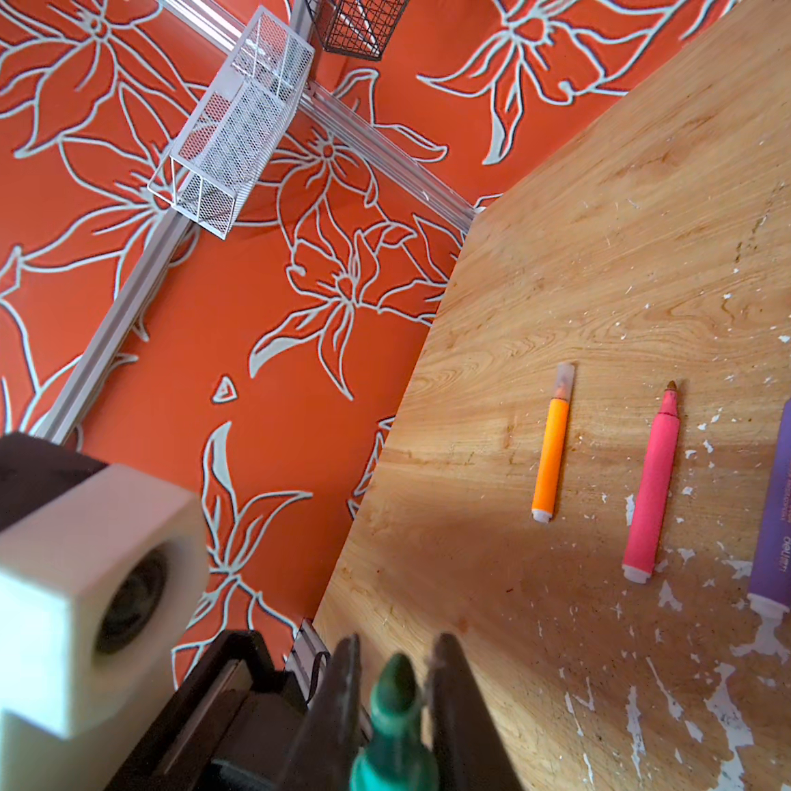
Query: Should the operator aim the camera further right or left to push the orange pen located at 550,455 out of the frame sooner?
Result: left
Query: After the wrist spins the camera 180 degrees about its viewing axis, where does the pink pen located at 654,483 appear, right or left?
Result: left
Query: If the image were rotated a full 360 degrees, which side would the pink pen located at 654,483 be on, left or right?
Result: right
